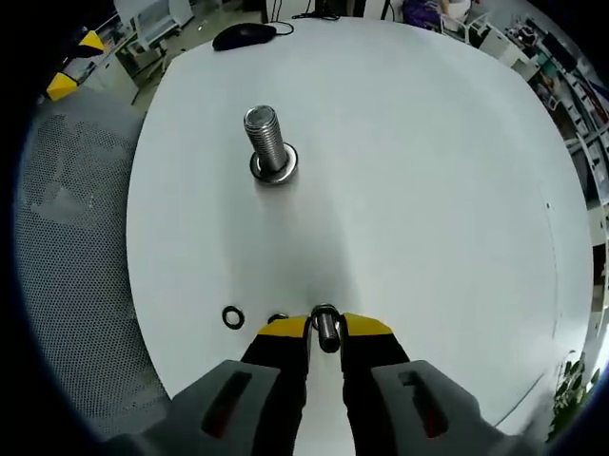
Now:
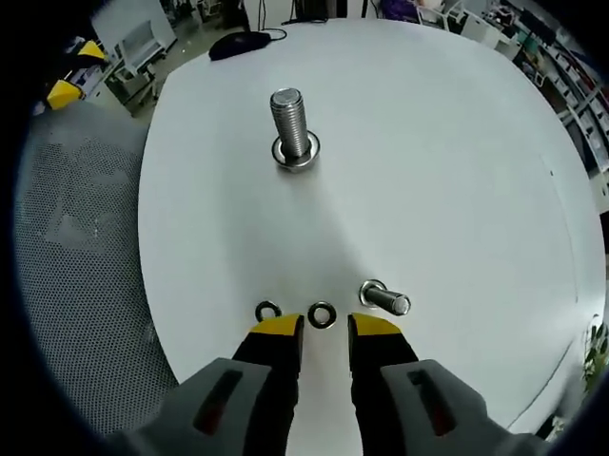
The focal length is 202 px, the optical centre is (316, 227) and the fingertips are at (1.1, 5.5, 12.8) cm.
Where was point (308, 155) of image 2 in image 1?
[285, 170]
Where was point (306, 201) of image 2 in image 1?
[282, 213]
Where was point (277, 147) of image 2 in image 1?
[255, 161]
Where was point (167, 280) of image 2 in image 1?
[150, 274]
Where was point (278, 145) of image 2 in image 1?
[256, 160]
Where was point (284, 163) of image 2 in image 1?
[259, 178]
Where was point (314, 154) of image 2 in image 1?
[291, 169]
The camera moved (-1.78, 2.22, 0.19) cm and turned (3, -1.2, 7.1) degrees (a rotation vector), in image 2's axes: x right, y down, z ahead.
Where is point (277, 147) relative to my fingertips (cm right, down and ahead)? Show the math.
Same point in image 1: (255, 161)
Lens distortion: small
With the camera's turn undone = (255, 161) rotated by (-3, 1.2, -7.1) degrees = (254, 180)
Disparity in y = 180 - 147 = 33 px
Pixels from centre = 180 - 227 = -47 px
Depth = (focal length × move down - pixels from centre × move ahead) / disparity = (202 × 2.22 - (-47) × 0.19) / 33 = (448.44 - (-8.93)) / 33 = 457.37 / 33 = 13.9 cm
Right of the camera ≈ -2.8 cm
Down from the camera ≈ -5.9 cm
Offset = (right, down, depth) - fingertips = (-2.8, -5.9, 13.9) - (1.1, 5.5, 12.8) = (-3.9, -11.4, 1.1) cm
Between the fingers? no
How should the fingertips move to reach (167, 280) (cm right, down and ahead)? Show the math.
Same point in image 1: (150, 274)
Lens distortion: too large to triangulate
Depth by eye ≈ 13.8 cm
Right of the camera ≈ -13.1 cm
Down from the camera ≈ 4.7 cm
Offset = (right, down, depth) - fingertips = (-13.1, 4.7, 13.8) - (1.1, 5.5, 12.8) = (-14.2, -0.8, 1.0) cm
Between the fingers? no
